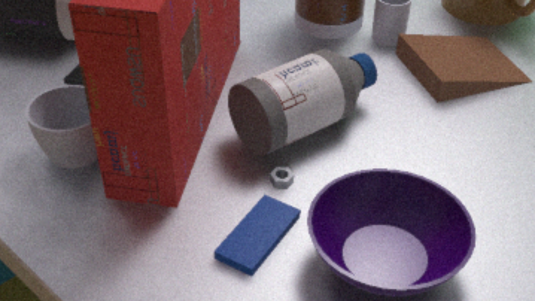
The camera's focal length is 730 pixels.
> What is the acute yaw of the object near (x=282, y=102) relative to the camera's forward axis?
Approximately 53°.
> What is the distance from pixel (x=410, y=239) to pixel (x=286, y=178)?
Approximately 10.5 centimetres.
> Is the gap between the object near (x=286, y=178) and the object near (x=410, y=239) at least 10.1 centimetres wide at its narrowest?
No.
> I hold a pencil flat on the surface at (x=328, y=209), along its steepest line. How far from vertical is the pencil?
Approximately 30°.
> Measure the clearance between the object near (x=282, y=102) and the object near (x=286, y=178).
Approximately 1.3 centimetres.
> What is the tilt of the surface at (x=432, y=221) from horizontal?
Approximately 50°.
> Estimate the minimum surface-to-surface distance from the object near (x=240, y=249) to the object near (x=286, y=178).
Approximately 1.6 centimetres.
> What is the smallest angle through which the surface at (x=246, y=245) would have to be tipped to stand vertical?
Approximately 90°.
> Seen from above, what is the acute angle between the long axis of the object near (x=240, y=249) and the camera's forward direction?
Approximately 31°.
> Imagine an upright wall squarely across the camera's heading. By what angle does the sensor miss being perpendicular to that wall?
Approximately 50°.
